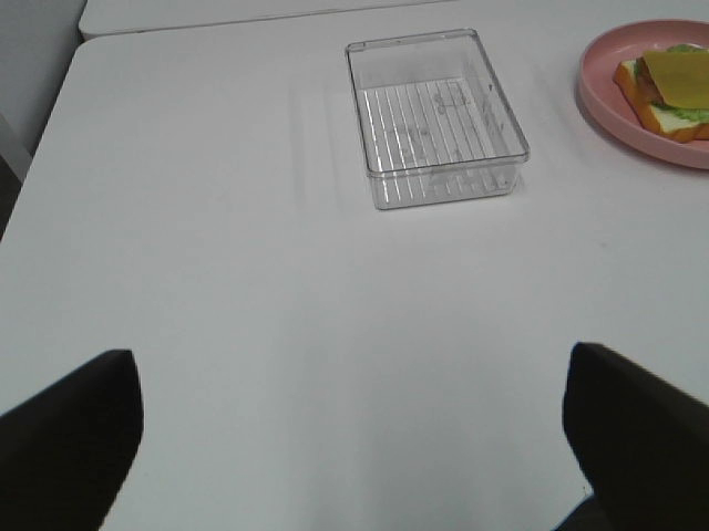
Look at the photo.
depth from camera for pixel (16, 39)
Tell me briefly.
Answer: The depth is 565 millimeters.
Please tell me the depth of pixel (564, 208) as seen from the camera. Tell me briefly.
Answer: I'd estimate 461 millimeters.
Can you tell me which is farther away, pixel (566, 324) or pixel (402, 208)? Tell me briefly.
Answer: Pixel (402, 208) is the more distant one.
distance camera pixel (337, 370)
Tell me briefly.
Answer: Close to 379 millimeters.
